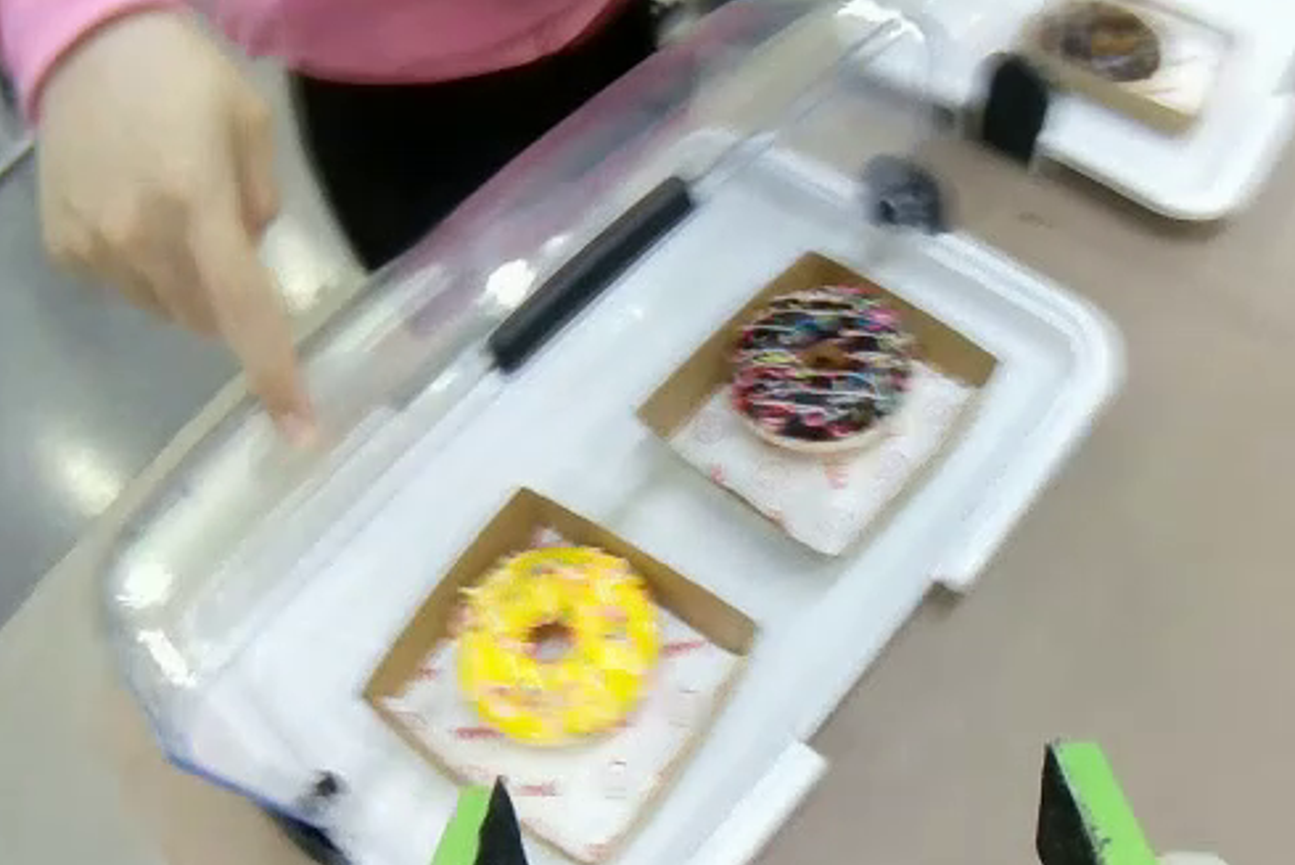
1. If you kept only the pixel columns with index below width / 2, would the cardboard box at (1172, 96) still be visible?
No.
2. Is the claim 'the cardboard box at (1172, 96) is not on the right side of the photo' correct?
No.
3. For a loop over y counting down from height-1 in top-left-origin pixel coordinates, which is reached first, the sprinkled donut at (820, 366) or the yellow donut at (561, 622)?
The yellow donut.
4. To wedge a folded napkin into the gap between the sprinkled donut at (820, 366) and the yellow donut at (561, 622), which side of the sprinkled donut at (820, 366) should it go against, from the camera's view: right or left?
Left.
